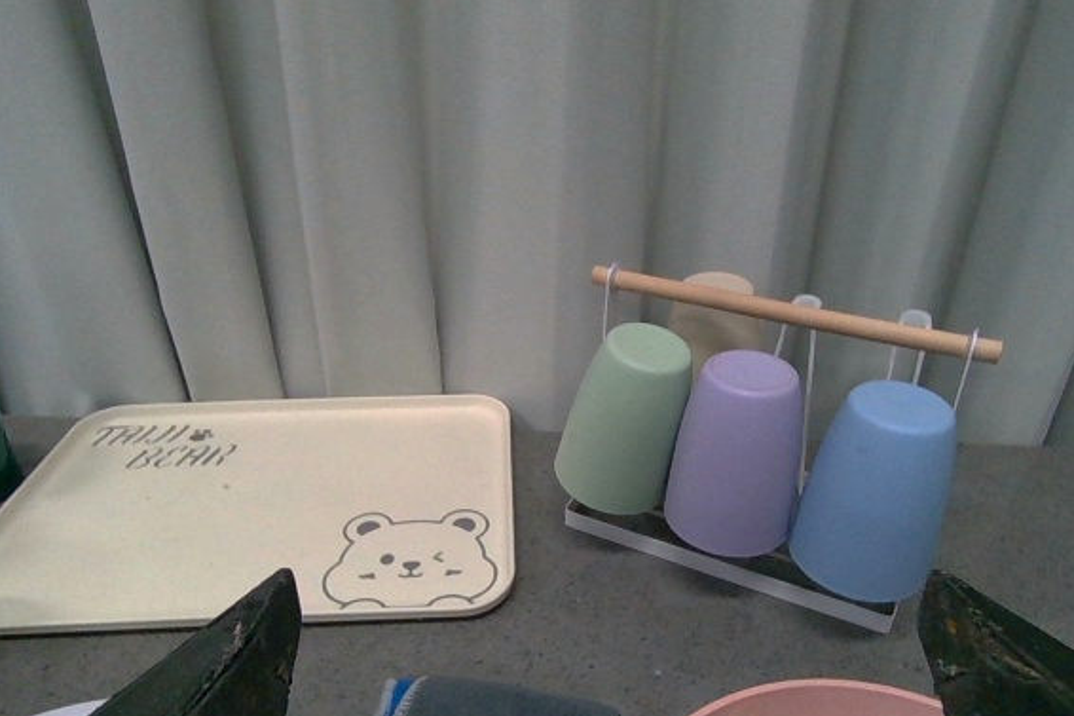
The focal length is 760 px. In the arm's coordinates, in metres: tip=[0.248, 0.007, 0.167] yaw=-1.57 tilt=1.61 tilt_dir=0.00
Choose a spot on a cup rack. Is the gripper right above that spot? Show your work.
Cup rack: at (797, 314)
Where the gripper would land: below the image
Offset right in the image ≈ 0.153 m
Offset up in the image ≈ 0.369 m
Image right, in the arm's axes = (cos(yaw), sin(yaw)) = (cos(-1.57), sin(-1.57)) = (0.001, -1.000)
Image up, in the arm's axes = (-sin(yaw), cos(yaw)) = (1.000, 0.001)
Move = offset right × image right + offset up × image up = 0.153 × (0.001, -1.000) + 0.369 × (1.000, 0.001) = (0.369, -0.153) m
New position = tip + move = (0.248, 0.007) + (0.369, -0.153) = (0.617, -0.146) m
Length of the move = √(0.369² + (-0.153)²) = 0.399 m
Lined up (within 0.02 m)? 0.399 ≥ 0.02, so no
